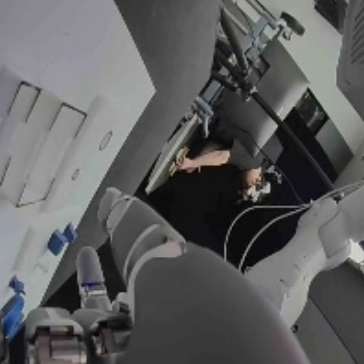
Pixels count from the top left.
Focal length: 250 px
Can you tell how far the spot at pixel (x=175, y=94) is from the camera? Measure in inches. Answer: 21.7 in
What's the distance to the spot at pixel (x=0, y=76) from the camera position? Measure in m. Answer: 0.108 m
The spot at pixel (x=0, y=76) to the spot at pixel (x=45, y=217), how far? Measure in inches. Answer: 6.5 in
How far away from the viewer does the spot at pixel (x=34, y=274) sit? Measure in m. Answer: 0.290 m
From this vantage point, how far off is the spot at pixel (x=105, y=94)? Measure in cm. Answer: 23.4 cm
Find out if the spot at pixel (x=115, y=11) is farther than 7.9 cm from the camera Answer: Yes
